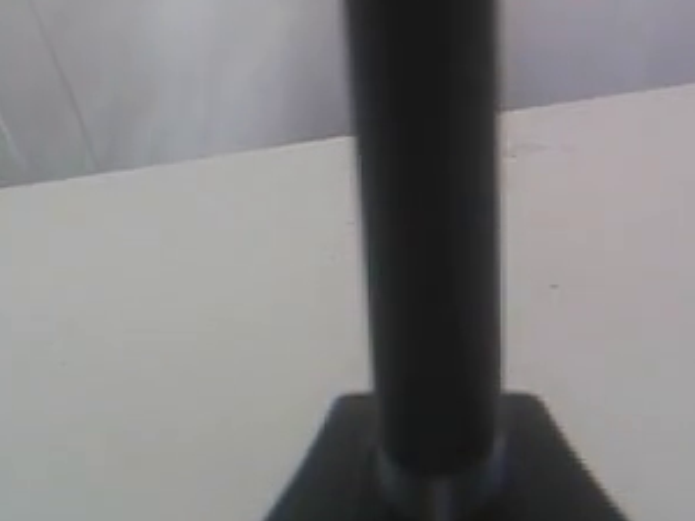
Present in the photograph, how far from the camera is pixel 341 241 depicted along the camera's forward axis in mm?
522

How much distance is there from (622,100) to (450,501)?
0.49 meters

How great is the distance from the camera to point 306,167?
0.58 metres

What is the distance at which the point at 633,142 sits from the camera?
0.53 metres

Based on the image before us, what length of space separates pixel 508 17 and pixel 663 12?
8.4 centimetres

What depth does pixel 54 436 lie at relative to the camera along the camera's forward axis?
1.544 feet

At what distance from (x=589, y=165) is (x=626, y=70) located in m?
0.13

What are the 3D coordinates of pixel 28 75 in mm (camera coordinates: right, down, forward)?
(-185, -109, 674)

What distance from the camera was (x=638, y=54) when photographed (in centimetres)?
62.2

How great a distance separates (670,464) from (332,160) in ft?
0.82

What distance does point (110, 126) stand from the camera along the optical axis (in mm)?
693

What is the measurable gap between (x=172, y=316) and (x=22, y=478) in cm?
9.3

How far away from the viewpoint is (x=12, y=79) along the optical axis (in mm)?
678

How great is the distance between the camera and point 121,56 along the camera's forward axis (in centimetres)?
65.9

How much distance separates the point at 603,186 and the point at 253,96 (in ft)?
0.79

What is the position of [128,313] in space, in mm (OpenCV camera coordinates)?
(-97, 23, 518)

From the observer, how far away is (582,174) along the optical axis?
520 mm

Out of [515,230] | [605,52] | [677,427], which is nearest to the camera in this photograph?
[677,427]

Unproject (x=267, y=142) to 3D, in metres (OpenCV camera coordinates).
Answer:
(-0.048, -0.071, 0.687)

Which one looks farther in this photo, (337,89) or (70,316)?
(337,89)

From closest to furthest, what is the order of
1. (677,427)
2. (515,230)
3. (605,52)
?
1. (677,427)
2. (515,230)
3. (605,52)

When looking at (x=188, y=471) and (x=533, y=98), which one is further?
(x=533, y=98)

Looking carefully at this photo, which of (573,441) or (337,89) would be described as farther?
(337,89)
